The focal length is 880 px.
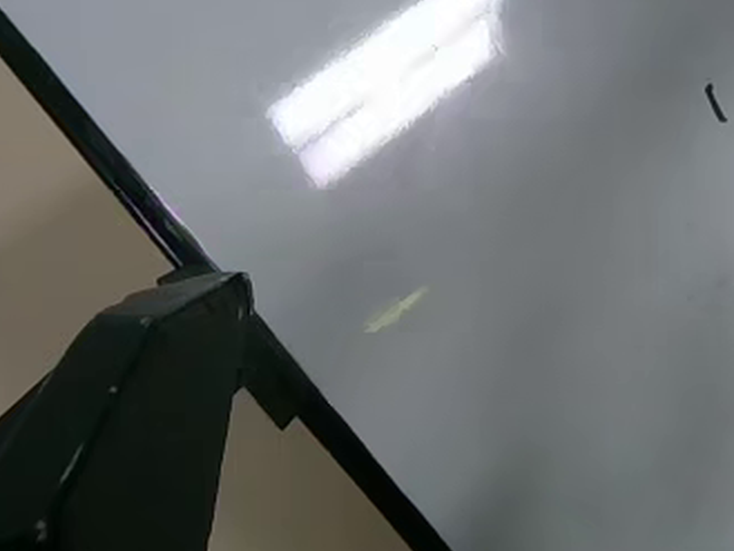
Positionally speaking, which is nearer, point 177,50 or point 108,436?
point 108,436

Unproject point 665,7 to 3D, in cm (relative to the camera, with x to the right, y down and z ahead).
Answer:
(6.2, -5.6, 17.4)

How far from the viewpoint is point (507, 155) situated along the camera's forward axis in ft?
0.531

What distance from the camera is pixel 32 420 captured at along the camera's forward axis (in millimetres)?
71

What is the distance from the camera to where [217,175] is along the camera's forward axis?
14.6cm

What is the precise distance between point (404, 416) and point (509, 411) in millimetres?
19

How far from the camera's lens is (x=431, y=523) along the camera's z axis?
14.8cm

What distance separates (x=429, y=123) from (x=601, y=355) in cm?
5.3

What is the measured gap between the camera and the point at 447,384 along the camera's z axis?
0.152 meters

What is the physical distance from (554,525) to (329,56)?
91 mm

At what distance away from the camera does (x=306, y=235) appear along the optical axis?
14.9 centimetres

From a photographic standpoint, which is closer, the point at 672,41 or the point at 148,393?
the point at 148,393

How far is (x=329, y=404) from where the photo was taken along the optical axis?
0.148 m

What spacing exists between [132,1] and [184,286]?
0.209 feet

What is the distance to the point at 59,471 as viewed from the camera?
0.217 ft

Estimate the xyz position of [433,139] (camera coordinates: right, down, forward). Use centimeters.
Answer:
(1.2, -2.5, 15.8)

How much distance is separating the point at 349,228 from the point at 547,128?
0.146ft

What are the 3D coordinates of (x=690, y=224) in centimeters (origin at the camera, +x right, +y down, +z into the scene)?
(6.5, -1.0, 16.9)

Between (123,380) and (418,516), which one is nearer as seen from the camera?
(123,380)

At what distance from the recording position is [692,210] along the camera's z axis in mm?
170
